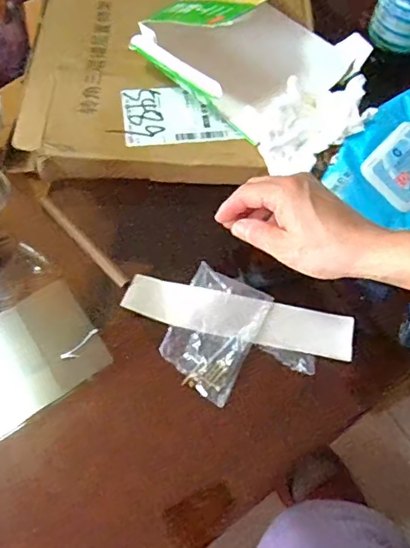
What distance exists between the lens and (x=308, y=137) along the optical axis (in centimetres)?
49.3

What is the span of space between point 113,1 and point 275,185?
369mm

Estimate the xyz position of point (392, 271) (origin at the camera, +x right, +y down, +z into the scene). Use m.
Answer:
(0.135, -0.002, 0.357)

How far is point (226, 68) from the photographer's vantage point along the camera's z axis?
1.890 feet

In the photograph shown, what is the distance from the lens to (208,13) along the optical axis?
17.98 inches

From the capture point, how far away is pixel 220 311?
441 millimetres

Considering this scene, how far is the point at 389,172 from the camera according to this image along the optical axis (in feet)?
1.554

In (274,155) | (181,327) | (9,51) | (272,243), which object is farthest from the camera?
(9,51)

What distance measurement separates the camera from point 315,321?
1.478 ft

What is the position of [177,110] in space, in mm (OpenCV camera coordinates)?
(-29, -173, 515)

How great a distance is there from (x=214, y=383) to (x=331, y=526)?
14.0 cm

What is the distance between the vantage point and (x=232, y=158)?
496mm

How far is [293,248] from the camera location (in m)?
0.382

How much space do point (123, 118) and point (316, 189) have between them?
23.0cm

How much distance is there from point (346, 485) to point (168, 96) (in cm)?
65.5

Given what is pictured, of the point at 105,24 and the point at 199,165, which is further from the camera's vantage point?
the point at 105,24

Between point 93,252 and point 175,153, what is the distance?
129mm

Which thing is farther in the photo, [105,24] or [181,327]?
[105,24]

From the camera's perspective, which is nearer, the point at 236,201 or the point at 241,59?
the point at 236,201

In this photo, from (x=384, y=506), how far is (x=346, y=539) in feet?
1.834

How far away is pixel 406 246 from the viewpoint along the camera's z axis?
1.148 feet

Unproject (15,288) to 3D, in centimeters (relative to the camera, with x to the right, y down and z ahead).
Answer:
(-26.5, 1.9, 68.9)

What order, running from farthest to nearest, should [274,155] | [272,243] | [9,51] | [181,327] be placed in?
[9,51] → [274,155] → [181,327] → [272,243]
